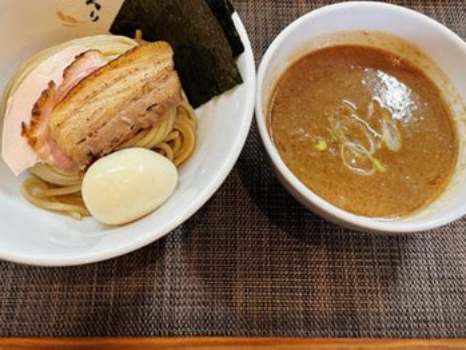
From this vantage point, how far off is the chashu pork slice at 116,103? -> approx. 413 mm
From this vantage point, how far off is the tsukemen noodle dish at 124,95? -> approx. 415 mm
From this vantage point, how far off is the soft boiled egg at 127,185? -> approx. 399 mm
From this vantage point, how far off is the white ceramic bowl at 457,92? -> approx. 457 mm
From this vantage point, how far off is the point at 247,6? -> approx. 538 mm
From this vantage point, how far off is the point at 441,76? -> approx. 465 mm
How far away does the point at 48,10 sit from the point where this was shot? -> approx. 468 mm
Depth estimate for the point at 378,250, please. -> approx. 450 mm
